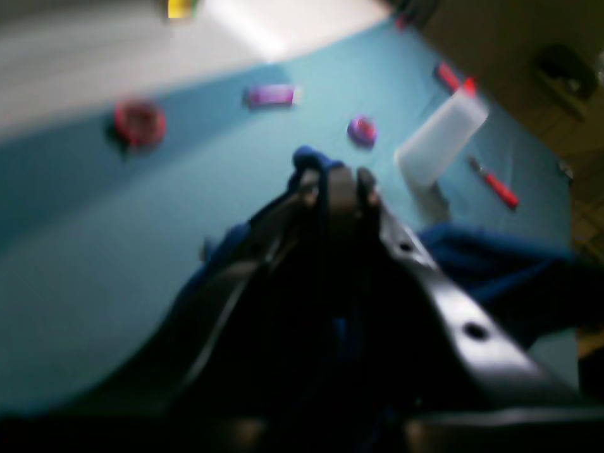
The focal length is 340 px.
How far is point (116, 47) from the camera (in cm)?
40.5
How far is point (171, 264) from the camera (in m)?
0.298
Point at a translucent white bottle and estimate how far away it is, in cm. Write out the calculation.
Position in the image: (425, 154)
Edges: (425, 122), (457, 154)
Span in the image = √((457 − 425)² + (154 − 122)²) = 45 px
Actual span ≈ 7.0 cm
Distance from the camera = focal length × actual span / span in the image = 340 × 7.0 / 45 = 52.9 cm
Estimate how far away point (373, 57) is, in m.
0.749
